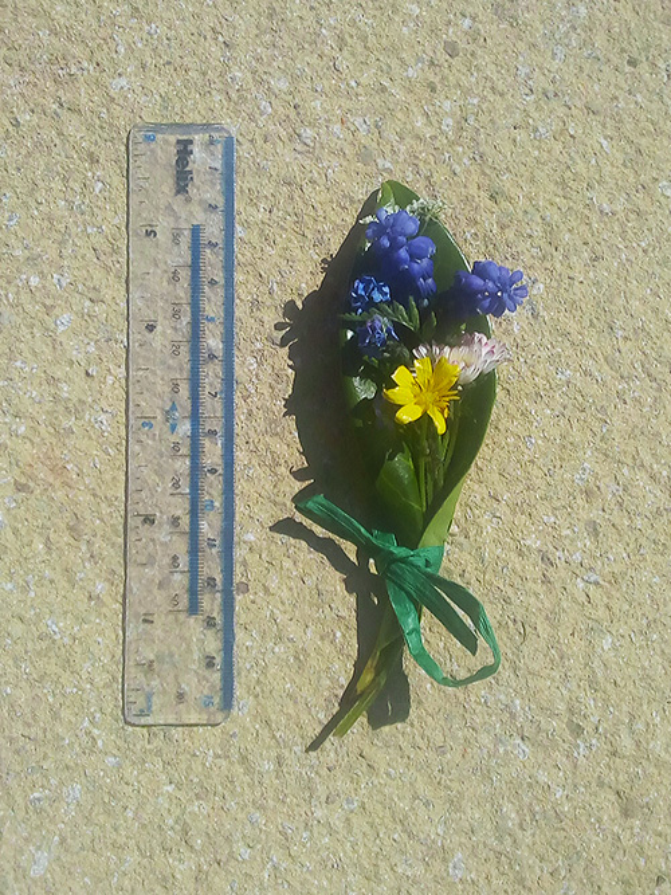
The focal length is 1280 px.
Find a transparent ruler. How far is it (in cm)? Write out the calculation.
Location: (180, 427)
Edge pixels: (180, 721), (184, 125)
Apparent size = √((184 - 180)² + (721 - 125)²) = 596 px
Physical size ≈ 15.8 cm
Distance from the camera = focal length × physical size / apparent size = 1280 × 15.8 / 596 = 33.9 cm
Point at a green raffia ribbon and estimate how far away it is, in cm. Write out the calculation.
Location: (415, 589)
Edge pixels: (318, 495), (495, 670)
Apparent size = √((495 - 318)² + (670 - 495)²) = 249 px
Physical size ≈ 6.4 cm
Distance from the camera = focal length × physical size / apparent size = 1280 × 6.4 / 249 = 32.9 cm
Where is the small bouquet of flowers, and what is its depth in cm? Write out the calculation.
Location: (415, 419)
Edge pixels: (342, 733), (419, 197)
Apparent size = √((419 - 342)² + (733 - 197)²) = 542 px
Physical size ≈ 14.1 cm
Distance from the camera = focal length × physical size / apparent size = 1280 × 14.1 / 542 = 33.3 cm
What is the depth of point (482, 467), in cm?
34.8
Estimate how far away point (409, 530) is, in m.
0.34
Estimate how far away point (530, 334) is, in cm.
35.3
